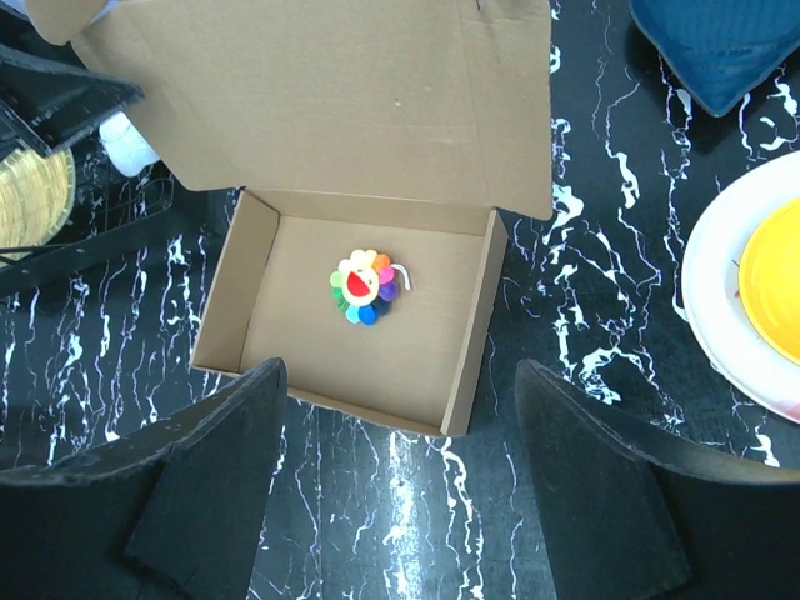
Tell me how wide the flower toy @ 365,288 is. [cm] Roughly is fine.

7 cm

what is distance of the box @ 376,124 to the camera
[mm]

356 mm

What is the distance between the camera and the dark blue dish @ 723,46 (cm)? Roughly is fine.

40 cm

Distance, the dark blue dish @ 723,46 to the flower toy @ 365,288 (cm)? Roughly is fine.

37 cm

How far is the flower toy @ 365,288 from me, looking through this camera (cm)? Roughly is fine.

46 cm

